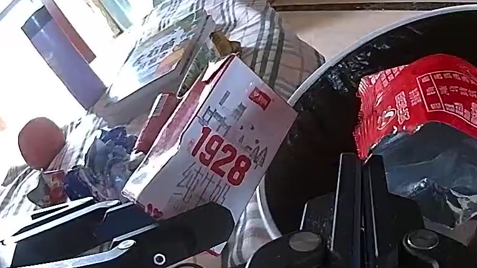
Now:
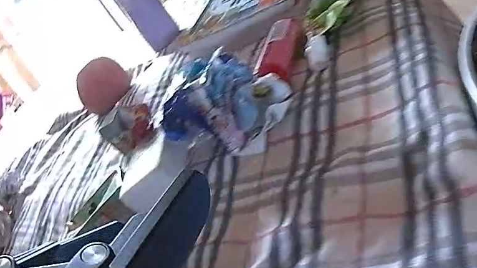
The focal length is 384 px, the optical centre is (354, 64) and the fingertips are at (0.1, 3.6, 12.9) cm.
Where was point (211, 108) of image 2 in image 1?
[92, 185]
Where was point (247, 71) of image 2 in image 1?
[124, 149]
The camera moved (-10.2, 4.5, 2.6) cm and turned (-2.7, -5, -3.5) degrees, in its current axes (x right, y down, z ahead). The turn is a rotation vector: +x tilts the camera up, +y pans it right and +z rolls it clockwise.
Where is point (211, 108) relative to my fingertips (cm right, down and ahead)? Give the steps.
Match in image 1: (92, 185)
Lens distortion: too large to triangulate
Depth by eye ≈ 25.9 cm
Right of the camera ≈ -10.2 cm
Down from the camera ≈ 3.1 cm
From the fingertips = (right, down, depth) - fingertips = (-10.2, 3.1, 25.9) - (0.1, 3.6, 12.9) = (-10.3, -0.5, 13.0) cm
Between the fingers? no
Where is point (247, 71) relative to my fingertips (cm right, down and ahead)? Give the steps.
Match in image 1: (124, 149)
Lens distortion: too large to triangulate
Depth by eye ≈ 28.2 cm
Right of the camera ≈ -8.1 cm
Down from the camera ≈ 0.5 cm
From the fingertips = (right, down, depth) - fingertips = (-8.1, 0.5, 28.2) - (0.1, 3.6, 12.9) = (-8.2, -3.1, 15.3) cm
Between the fingers? no
